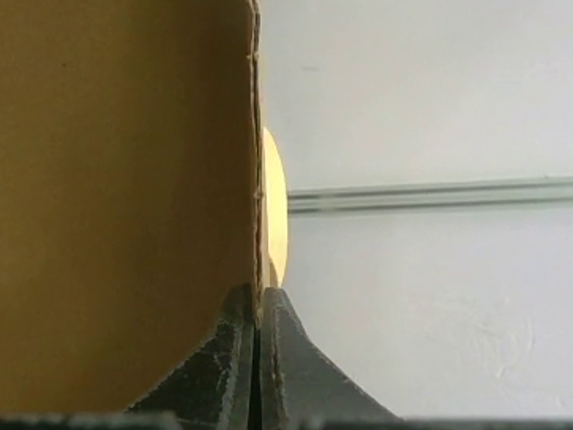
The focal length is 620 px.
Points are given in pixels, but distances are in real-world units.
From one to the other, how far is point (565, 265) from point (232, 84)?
703 millimetres

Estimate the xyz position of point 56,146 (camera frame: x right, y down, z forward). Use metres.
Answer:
(-0.066, -0.019, 0.174)

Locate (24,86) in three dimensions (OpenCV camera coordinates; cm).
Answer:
(-7.6, -3.7, 17.5)

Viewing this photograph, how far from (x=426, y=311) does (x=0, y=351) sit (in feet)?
2.10

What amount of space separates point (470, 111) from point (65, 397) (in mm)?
710

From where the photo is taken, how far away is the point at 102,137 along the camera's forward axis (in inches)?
6.85

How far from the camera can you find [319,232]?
88.0 cm

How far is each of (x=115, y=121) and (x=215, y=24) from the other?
3.9 centimetres

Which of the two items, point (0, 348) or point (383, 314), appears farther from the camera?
point (383, 314)

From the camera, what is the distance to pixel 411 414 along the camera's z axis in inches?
26.11

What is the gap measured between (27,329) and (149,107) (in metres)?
0.07

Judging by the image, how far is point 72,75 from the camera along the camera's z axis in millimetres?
175

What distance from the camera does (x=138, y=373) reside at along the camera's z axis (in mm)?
163

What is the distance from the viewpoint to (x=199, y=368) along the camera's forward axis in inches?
3.63

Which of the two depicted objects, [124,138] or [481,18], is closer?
[124,138]

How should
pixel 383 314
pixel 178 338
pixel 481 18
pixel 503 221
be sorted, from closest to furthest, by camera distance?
pixel 178 338 < pixel 481 18 < pixel 383 314 < pixel 503 221

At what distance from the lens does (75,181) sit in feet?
0.57

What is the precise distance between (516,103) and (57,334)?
2.351 feet

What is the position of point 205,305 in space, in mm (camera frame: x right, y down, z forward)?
(-22, 24, 164)

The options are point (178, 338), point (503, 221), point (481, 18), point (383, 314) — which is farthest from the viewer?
point (503, 221)

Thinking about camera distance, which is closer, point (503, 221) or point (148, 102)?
point (148, 102)

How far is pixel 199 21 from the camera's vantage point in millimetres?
171

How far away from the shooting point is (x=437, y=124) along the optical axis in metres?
0.81
